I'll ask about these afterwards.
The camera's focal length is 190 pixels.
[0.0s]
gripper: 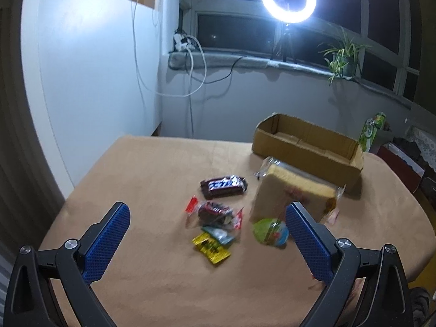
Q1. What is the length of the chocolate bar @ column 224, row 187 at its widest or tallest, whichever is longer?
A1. Around 8.2 cm long.

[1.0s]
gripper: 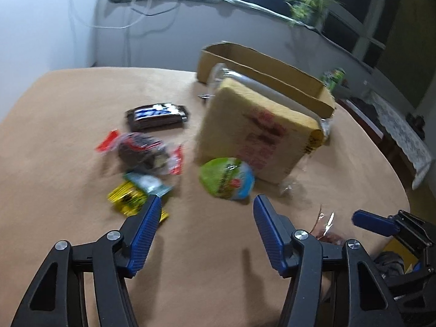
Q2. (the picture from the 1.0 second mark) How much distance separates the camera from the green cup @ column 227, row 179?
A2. Approximately 17.0 cm.

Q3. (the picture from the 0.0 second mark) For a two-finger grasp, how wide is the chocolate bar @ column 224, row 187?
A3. 3.4 cm, roughly.

